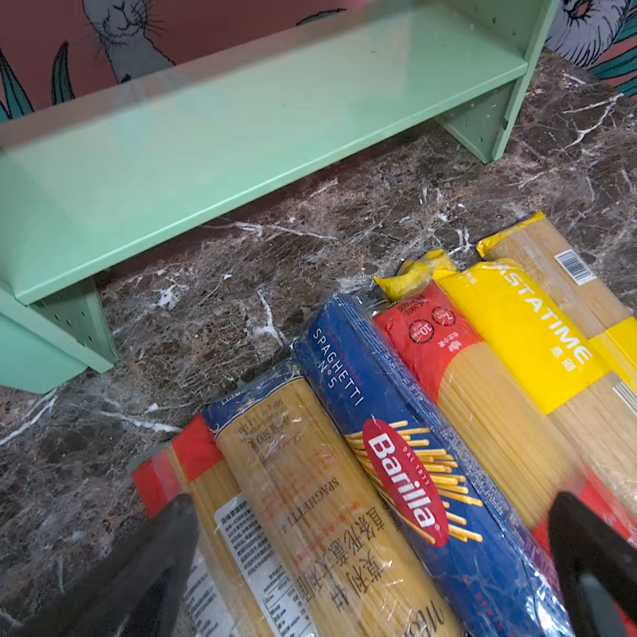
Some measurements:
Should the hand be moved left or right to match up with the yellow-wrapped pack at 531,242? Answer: right
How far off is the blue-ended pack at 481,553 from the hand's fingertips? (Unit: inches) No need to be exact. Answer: 6 in
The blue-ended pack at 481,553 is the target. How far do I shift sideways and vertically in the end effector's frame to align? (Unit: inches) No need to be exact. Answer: right 3 in and down 5 in
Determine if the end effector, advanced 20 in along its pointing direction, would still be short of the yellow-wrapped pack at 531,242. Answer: no
